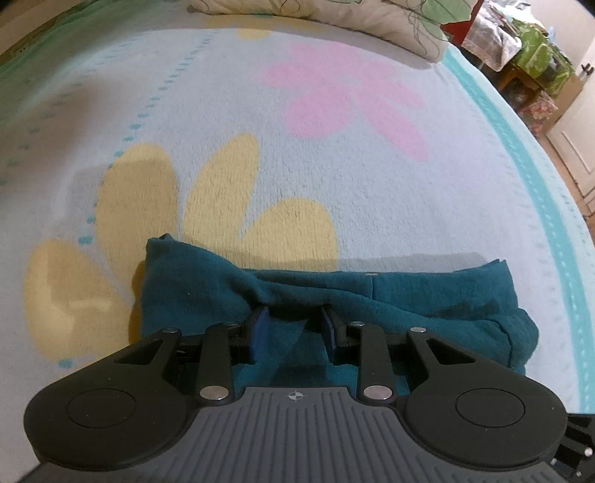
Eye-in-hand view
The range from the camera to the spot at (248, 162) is 23cm.
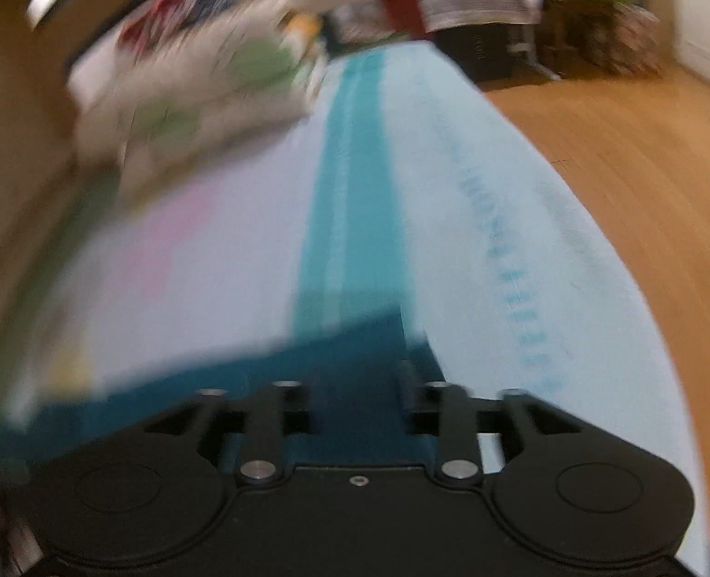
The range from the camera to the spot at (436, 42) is 112cm.
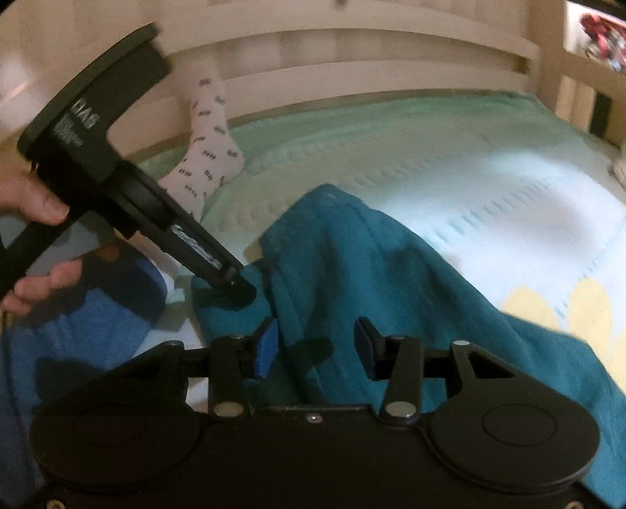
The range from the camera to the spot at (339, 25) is 44cm.
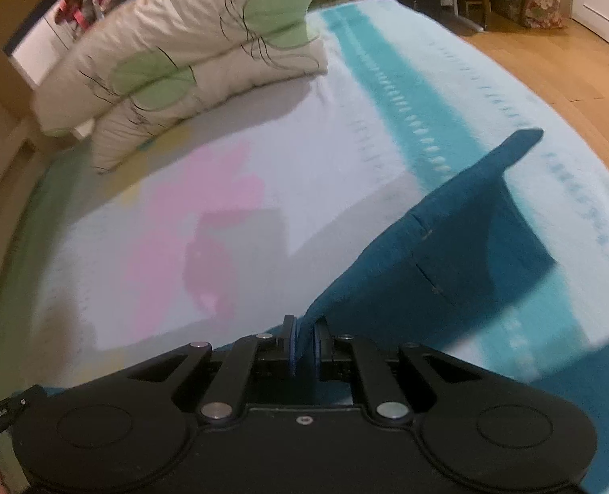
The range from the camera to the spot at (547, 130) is 30cm.
